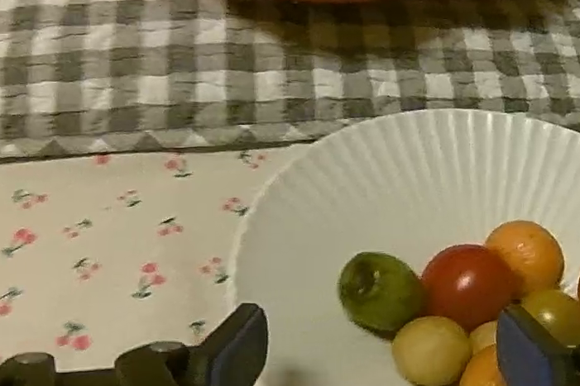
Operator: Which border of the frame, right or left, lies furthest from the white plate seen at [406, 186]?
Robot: Left
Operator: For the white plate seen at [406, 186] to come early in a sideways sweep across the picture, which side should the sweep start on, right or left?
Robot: Right
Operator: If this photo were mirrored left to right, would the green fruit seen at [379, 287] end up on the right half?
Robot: No
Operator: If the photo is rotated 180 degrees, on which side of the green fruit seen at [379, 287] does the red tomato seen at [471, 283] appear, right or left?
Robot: Left
